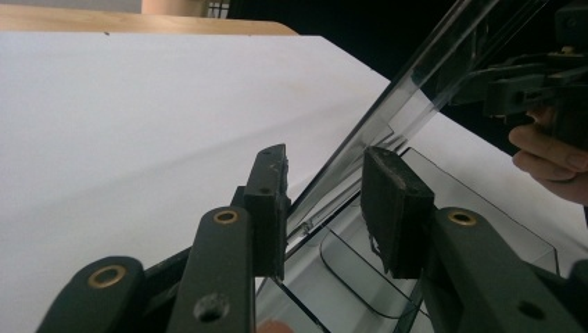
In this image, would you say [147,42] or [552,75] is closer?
[552,75]

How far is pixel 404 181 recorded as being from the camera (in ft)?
0.225

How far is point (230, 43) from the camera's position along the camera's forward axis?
0.406m

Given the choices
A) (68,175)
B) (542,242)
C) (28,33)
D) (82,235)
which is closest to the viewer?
(82,235)

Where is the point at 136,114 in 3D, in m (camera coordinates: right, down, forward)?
(-0.119, -0.039, 0.228)

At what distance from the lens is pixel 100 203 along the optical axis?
0.530 ft

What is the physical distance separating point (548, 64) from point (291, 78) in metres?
0.259

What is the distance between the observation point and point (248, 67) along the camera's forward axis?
1.215ft

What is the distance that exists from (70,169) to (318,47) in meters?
0.466

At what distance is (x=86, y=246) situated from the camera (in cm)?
14.2

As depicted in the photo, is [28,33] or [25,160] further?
[28,33]

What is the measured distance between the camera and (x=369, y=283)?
185 millimetres

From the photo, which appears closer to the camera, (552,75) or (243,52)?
(552,75)

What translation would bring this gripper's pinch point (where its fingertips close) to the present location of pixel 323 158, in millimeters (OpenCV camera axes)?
(18, -13, 164)

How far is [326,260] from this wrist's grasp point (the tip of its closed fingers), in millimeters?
91

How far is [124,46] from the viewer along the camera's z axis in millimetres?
298

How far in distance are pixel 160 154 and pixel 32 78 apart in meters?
0.114

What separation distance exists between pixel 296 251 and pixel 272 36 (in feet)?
1.369

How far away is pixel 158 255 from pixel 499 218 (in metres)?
0.321

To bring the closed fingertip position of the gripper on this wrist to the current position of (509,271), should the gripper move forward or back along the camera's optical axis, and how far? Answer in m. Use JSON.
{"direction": "back", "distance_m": 0.068}

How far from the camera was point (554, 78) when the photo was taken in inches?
7.66

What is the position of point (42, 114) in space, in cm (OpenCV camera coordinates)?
(-16.3, -3.3, 19.4)

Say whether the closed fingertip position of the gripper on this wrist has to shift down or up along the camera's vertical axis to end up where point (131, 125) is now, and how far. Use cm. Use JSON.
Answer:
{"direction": "up", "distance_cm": 3.6}

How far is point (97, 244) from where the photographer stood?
0.144 metres

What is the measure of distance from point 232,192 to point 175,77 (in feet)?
0.507

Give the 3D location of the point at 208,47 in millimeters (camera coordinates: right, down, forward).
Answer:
(-103, -146, 369)

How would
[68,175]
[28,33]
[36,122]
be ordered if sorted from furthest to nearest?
[28,33] → [36,122] → [68,175]
